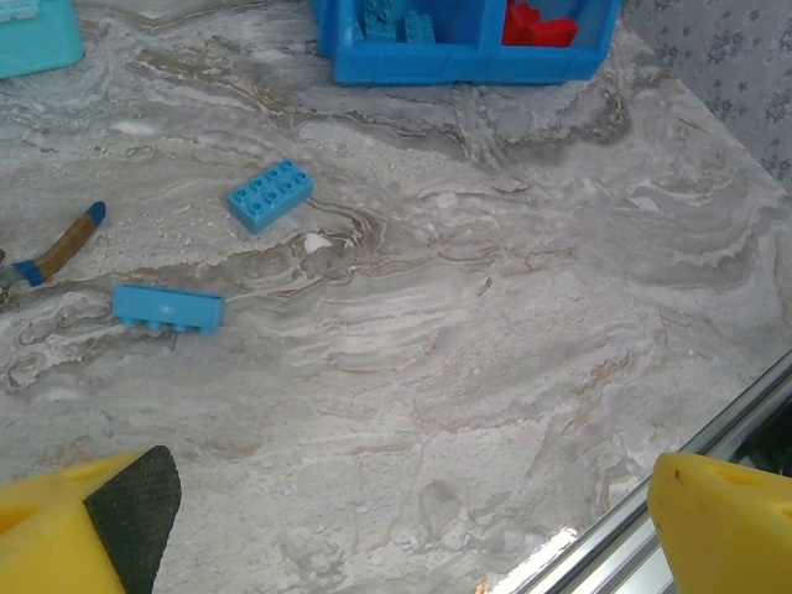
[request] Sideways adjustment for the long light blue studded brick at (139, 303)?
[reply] 170mm to the left
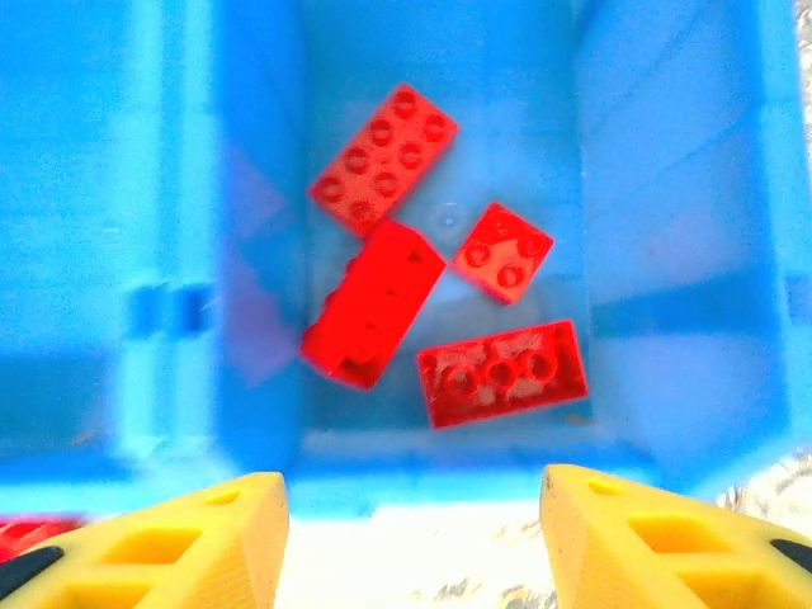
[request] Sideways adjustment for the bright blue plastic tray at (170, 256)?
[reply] 55mm to the left
